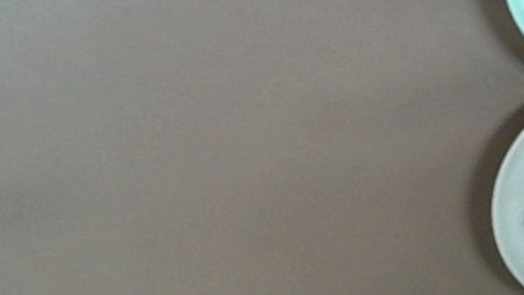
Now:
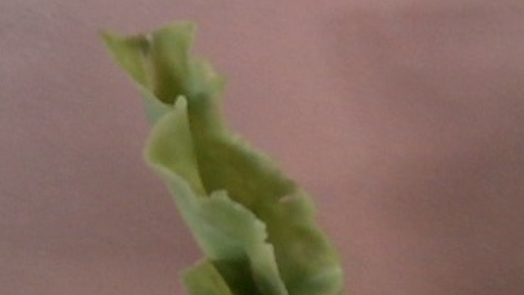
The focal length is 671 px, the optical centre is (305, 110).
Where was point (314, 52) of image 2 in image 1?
out of view
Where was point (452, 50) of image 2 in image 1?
out of view
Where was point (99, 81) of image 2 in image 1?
out of view
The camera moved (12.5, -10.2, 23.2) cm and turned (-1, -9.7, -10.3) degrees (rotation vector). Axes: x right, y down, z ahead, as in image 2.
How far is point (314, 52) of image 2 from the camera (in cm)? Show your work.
Same point in image 1: out of view, so can't triangulate
Depth by eye ≈ 24.7 cm
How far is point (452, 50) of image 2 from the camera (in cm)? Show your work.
Same point in image 1: out of view, so can't triangulate
Depth by eye ≈ 24.1 cm
